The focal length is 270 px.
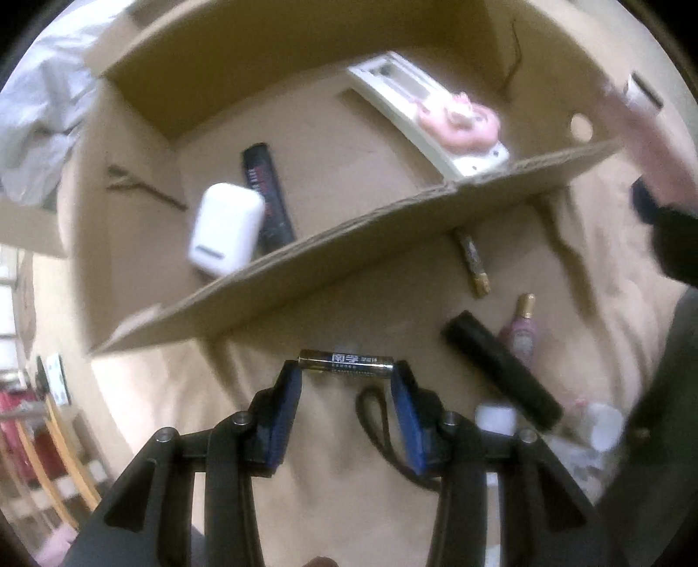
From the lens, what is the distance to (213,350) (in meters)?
0.149

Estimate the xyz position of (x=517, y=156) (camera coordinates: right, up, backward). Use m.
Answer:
(0.125, 0.102, -0.147)

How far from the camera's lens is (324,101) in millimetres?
162

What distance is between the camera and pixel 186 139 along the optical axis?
168mm

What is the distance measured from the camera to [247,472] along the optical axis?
5.6 centimetres

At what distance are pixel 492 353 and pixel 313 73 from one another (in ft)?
0.790

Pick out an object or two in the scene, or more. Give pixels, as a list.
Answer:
- brown cardboard box (349,244)

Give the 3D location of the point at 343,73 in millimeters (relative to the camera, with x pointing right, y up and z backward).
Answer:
(-2, 181, -163)

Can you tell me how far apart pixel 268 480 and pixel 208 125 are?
0.269 meters

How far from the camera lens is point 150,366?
15.3 centimetres

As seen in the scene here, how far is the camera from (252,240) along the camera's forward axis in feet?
0.442

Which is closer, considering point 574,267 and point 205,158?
point 574,267

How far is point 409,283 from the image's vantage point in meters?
0.144

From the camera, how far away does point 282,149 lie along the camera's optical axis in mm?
160

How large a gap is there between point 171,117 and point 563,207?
316 millimetres

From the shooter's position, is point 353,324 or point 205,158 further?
point 205,158

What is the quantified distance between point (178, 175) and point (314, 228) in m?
0.120
